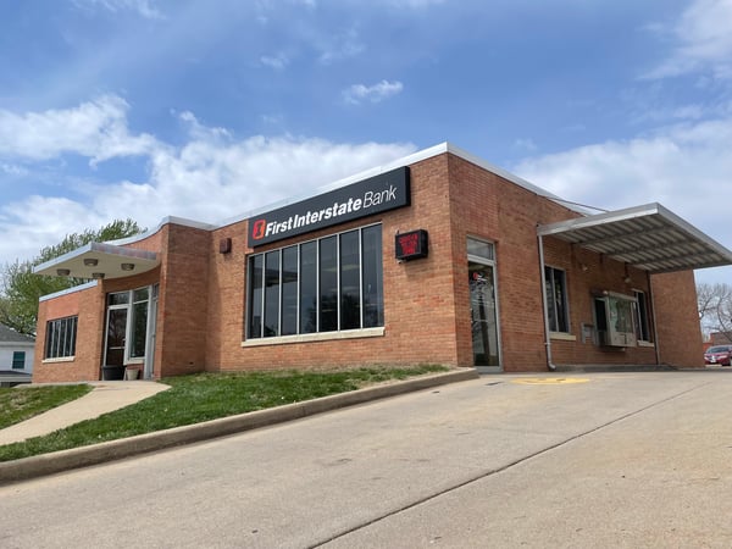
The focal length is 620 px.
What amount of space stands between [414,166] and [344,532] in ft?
35.2

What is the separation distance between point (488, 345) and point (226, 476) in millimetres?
8724

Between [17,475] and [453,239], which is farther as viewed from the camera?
[453,239]

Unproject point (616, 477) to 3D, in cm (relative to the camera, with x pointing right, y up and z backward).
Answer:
(193, -156, -474)

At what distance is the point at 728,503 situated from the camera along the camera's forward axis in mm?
3953

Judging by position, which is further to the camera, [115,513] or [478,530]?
[115,513]

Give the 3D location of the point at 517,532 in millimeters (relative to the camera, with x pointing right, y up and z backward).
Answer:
(926, -1572, -3756)

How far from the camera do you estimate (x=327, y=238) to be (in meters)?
15.9

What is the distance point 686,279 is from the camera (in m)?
25.7

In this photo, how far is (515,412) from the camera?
788 centimetres

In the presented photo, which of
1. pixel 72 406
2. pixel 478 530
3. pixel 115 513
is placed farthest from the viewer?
pixel 72 406

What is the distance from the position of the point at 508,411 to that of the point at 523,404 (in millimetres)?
598

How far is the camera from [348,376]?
38.1ft

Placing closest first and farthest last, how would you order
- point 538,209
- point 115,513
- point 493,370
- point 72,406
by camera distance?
point 115,513 → point 72,406 → point 493,370 → point 538,209

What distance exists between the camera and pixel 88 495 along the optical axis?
219 inches

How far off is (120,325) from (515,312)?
14161 mm

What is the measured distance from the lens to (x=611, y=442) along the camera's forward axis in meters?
5.99

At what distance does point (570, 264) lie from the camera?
16.8m

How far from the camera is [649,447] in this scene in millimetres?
5625

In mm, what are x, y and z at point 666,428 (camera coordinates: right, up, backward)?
(3116, -1599, -6387)

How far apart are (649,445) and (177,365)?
15129 mm

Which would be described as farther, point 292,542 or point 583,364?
point 583,364

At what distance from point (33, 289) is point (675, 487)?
154ft
